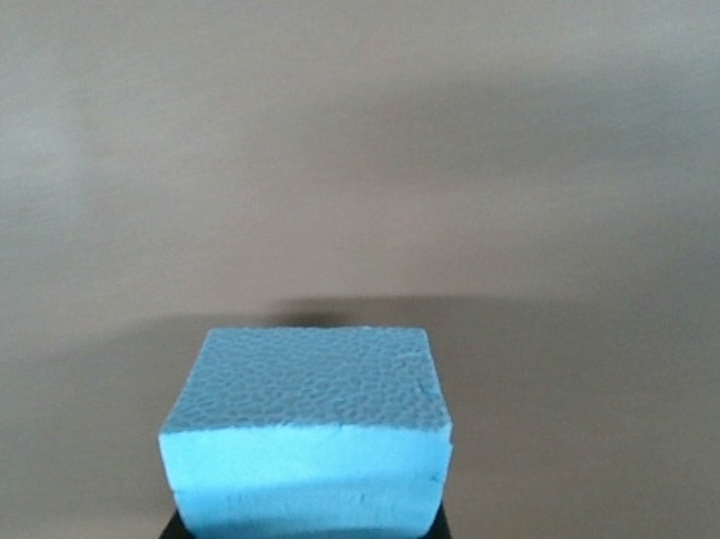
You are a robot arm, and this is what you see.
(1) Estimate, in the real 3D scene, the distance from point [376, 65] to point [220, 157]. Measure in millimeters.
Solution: roughly 55 millimeters
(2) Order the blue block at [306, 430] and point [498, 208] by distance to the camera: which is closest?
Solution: The blue block at [306, 430] is closest.
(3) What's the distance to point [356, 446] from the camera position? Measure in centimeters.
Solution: 11.5 centimeters.
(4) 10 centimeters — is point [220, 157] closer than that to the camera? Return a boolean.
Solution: False
